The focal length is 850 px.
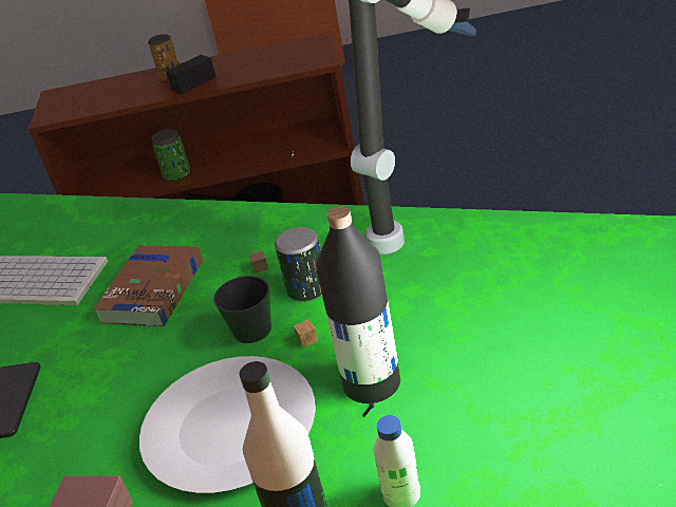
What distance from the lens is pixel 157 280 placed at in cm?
152.0

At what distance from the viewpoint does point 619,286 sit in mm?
1357

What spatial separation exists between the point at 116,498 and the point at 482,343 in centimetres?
57.4

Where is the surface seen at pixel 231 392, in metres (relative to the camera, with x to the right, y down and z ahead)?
(-0.162, 0.213, 1.304)

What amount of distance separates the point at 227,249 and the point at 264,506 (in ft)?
2.326

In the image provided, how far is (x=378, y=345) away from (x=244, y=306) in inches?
12.95

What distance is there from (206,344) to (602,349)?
0.630 metres

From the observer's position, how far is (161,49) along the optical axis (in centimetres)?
242.7

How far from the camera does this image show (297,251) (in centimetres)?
139.2

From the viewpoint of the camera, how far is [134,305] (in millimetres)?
1471

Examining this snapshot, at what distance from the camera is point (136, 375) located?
1.377 metres

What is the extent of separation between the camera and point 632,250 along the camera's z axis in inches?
56.03

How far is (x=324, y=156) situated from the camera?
100.75 inches

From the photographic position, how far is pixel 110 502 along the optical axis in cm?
110.7

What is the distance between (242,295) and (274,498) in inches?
20.00

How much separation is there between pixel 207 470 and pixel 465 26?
2.930 ft

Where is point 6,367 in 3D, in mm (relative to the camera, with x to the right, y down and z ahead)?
(-554, 190, 1435)

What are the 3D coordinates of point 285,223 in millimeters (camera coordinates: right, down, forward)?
(-102, -59, 1660)
